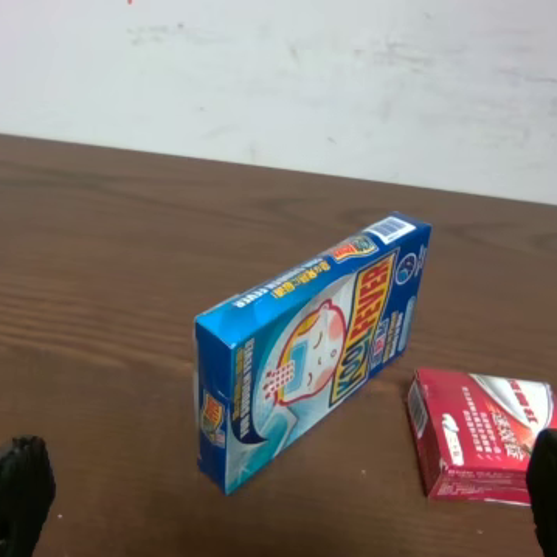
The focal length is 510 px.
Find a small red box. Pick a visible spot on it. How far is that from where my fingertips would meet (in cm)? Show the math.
Where the fingertips would meet: at (273, 458), depth: about 9.5 cm
Small red box: at (480, 416), depth: about 27.6 cm
Forward = object depth - fingertip depth = 27.6 - 9.5 = 18.1 cm
Right of the fingertips: about 11.2 cm
Down from the fingertips: about 4.1 cm
Total distance = sqrt(forward^2 + right^2 + down^2) = sqrt(18.1^2 + 11.2^2 + 4.1^2) = 21.7 cm
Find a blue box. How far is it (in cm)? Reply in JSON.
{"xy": [303, 335], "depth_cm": 25.0}
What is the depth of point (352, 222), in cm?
51.7
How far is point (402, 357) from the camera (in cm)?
36.0
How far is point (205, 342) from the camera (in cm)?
21.3
